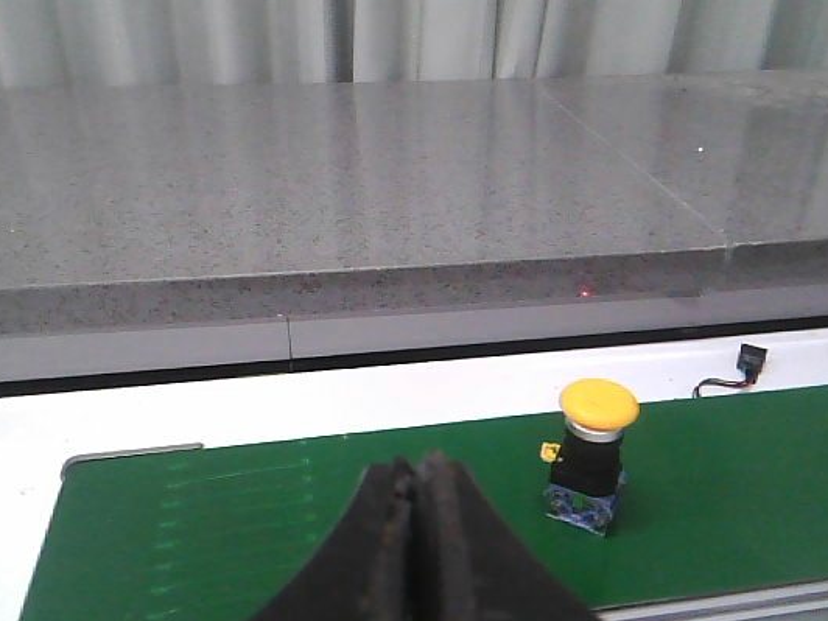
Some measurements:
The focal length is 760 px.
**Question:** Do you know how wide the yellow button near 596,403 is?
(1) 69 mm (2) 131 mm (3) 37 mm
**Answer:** 3

